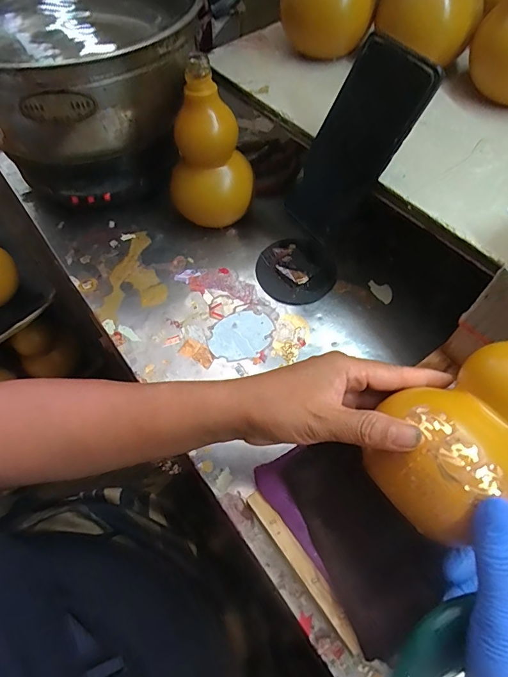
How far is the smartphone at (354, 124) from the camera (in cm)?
36.5
